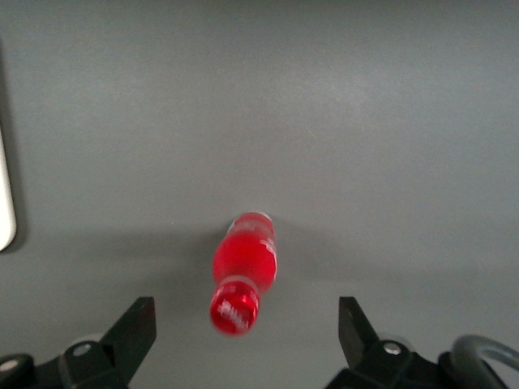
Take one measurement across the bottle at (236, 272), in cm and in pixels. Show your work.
True size: about 4.4 cm
Edges: (213, 271), (275, 275)
Size in pixels = sqrt((275 - 213)^2 + (275 - 271)^2) = 62 px
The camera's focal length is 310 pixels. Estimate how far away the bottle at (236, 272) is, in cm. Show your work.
Distance from the camera = focal length * true size / size in pixels = 310 * 4.4 / 62 = 22.0 cm
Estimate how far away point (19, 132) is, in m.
0.335
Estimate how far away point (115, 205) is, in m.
0.342
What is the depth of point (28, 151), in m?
0.337
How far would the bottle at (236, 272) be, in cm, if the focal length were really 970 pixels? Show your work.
Distance from the camera = focal length * true size / size in pixels = 970 * 4.4 / 62 = 68.8 cm
